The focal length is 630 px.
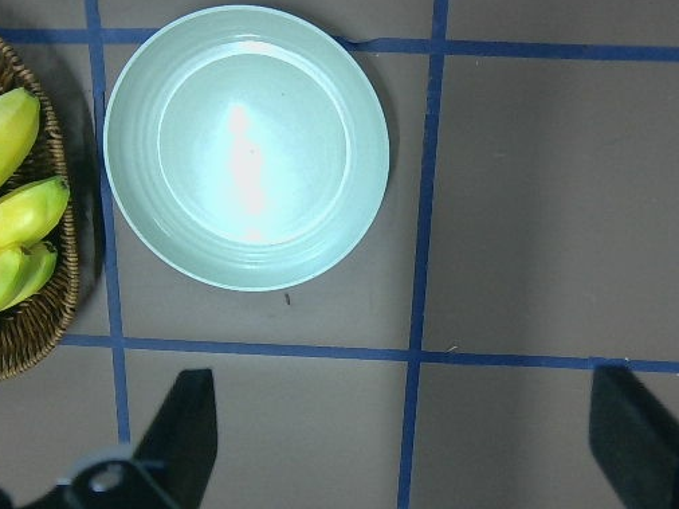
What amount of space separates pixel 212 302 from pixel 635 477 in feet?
1.339

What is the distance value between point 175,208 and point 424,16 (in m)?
0.223

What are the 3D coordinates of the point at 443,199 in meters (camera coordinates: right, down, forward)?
(0.077, -0.041, 0.459)

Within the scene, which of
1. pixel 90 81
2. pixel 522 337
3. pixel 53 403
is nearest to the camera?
pixel 90 81

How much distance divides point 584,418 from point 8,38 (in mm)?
524

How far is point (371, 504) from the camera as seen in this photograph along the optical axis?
21.85 inches

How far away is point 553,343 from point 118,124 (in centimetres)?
36.3

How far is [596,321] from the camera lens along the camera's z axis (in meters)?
0.485

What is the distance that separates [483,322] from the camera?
491 mm

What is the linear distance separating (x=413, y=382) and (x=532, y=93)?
24.2 cm

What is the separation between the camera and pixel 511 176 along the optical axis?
45.0 cm

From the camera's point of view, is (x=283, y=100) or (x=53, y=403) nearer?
(x=283, y=100)

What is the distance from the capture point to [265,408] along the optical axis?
0.528m

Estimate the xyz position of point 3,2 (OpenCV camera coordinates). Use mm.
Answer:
(-232, -174, 432)

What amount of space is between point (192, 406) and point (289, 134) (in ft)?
1.105

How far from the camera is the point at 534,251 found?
1.537 ft

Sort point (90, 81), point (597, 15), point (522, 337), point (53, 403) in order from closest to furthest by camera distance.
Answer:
1. point (597, 15)
2. point (90, 81)
3. point (522, 337)
4. point (53, 403)

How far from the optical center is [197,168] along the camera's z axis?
1.492 ft

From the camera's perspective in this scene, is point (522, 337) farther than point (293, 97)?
Yes

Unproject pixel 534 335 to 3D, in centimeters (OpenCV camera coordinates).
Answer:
(15.3, 6.3, 49.2)

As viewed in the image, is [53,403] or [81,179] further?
[53,403]

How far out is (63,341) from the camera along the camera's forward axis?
0.518 meters

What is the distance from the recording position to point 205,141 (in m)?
0.448
